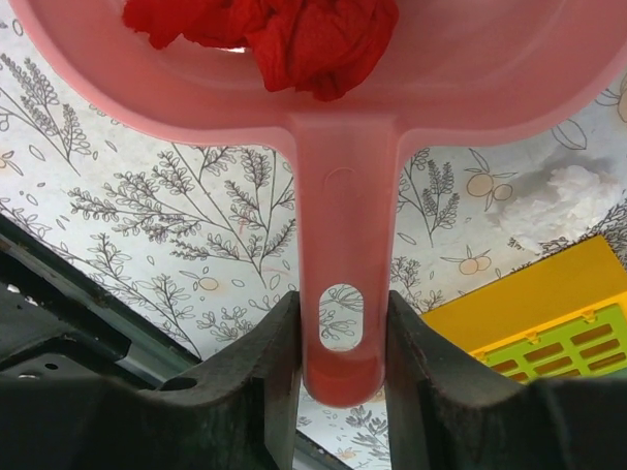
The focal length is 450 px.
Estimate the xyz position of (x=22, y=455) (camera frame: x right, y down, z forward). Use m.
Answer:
(-0.020, 0.015, 0.032)

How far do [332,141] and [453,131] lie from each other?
0.03 meters

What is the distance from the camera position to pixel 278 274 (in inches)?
8.28

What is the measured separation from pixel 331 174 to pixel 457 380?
0.189ft

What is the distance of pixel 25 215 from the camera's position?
0.612 feet

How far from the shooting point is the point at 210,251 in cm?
20.1

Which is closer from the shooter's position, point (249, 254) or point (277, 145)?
point (277, 145)

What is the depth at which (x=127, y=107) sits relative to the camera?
105 millimetres

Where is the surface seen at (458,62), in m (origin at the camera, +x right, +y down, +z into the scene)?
(0.043, -0.051, 0.129)

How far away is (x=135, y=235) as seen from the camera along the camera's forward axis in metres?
0.19

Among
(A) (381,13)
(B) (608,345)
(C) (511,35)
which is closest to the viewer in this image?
(A) (381,13)

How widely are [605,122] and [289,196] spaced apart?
12.1cm

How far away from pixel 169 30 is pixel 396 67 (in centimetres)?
6.2

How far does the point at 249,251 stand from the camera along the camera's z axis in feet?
0.66

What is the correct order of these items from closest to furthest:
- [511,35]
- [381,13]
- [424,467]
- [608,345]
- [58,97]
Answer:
1. [424,467]
2. [381,13]
3. [511,35]
4. [58,97]
5. [608,345]

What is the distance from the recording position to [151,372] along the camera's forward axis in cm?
26.6

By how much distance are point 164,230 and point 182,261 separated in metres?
0.02

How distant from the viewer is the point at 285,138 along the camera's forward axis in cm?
10.8

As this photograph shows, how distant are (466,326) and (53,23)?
191mm

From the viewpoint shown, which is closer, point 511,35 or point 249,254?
point 511,35

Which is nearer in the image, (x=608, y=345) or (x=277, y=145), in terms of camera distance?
(x=277, y=145)

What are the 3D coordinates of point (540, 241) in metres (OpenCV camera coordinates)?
(0.093, 0.002, 0.176)

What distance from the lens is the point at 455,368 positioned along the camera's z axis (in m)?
0.08
